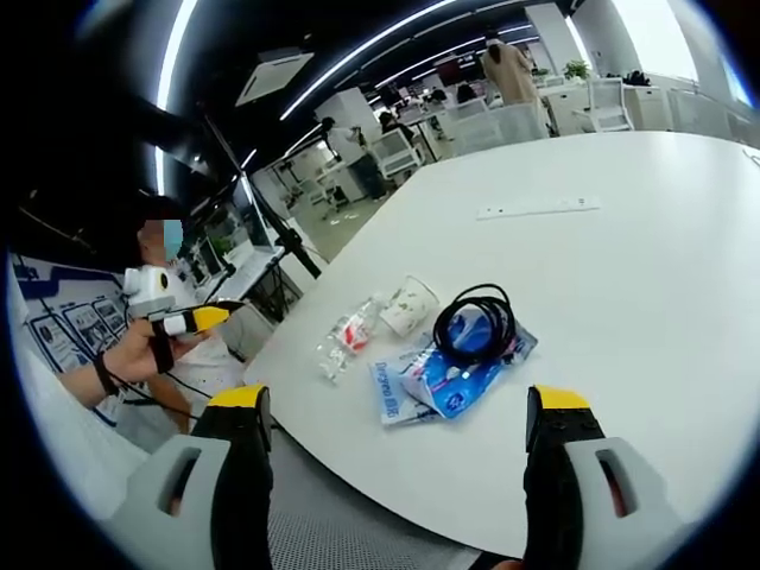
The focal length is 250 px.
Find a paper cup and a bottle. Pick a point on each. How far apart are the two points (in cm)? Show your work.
Paper cup: pixel (412, 302), depth ≈ 37.2 cm
Bottle: pixel (352, 331), depth ≈ 40.2 cm
Difference across the image ≈ 10.9 cm
Depth difference = 40.2 − 37.2 = 3.0 cm
Straight-line distance = √(difference across the image² + depth difference²) = √(10.9² + 3.0²) = 11.3 cm
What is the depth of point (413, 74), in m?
3.973
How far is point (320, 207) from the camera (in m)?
4.780
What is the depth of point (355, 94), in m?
4.028
